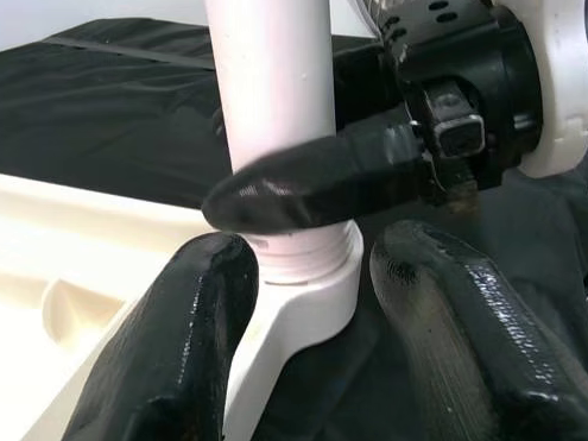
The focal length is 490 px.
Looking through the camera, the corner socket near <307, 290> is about 19.3 cm away.
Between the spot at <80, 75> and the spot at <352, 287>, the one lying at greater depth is the spot at <80, 75>.
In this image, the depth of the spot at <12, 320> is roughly 20.9 cm.
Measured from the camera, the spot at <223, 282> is 7.9 cm away.
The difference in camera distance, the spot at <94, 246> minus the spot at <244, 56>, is 8.2 cm.
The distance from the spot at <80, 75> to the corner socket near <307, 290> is 40.0 cm.
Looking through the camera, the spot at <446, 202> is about 14.1 cm away.
